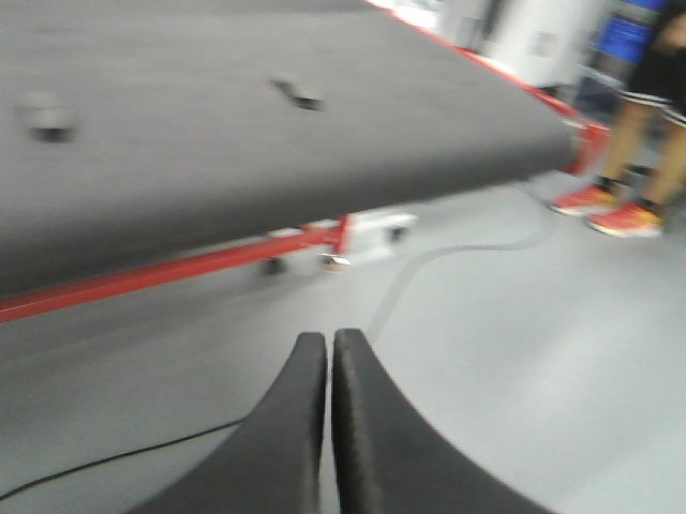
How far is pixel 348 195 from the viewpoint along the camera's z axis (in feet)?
2.28

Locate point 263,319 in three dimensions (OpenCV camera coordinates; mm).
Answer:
(-182, 242, 1460)

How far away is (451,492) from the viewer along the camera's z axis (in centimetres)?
6.7

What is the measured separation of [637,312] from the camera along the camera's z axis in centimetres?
175.5

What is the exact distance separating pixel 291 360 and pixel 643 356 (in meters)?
1.77

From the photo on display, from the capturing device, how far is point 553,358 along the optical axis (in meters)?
1.52

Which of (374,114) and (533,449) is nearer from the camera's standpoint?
(374,114)

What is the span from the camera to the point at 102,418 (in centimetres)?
116.7

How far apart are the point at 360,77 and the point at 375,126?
0.564 ft

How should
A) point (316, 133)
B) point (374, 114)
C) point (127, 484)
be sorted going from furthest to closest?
1. point (127, 484)
2. point (374, 114)
3. point (316, 133)

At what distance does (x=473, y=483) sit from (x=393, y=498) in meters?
0.01

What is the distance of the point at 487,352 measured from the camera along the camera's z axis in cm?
149.0

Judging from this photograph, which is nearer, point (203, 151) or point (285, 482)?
point (285, 482)

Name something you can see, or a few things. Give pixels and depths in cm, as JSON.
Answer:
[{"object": "grey floor", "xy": [536, 354], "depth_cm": 151.4}]

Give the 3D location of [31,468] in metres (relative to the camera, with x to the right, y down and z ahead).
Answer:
(-0.590, 0.471, 1.057)

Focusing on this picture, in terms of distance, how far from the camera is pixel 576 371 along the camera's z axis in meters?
1.49

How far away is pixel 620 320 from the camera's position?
5.609 feet

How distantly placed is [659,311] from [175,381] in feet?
5.10
